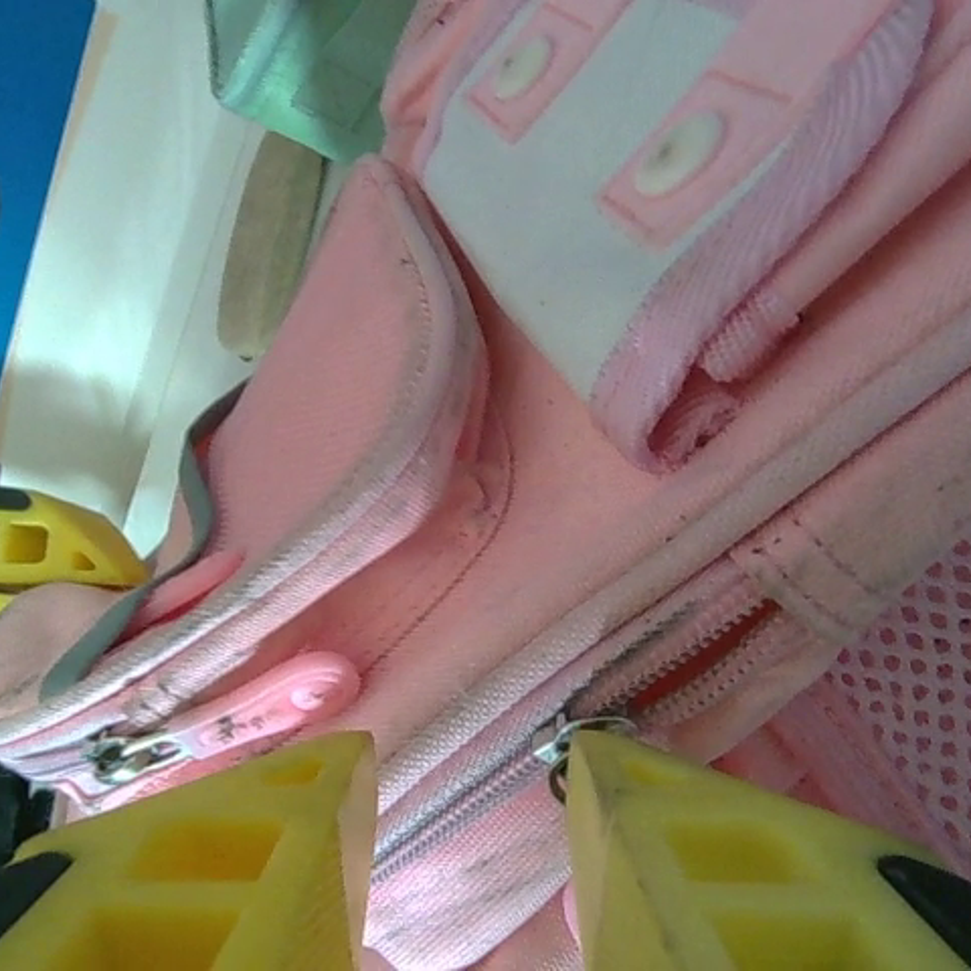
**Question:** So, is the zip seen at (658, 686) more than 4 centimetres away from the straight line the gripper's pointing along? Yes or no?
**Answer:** No.

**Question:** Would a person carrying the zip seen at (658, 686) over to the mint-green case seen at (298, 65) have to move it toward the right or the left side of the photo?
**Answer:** Left.

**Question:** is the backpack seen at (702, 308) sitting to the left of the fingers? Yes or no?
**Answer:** No.

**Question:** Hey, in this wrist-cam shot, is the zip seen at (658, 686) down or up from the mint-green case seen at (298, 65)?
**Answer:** Down.

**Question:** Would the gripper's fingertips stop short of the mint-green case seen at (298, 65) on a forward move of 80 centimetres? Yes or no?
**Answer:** No.

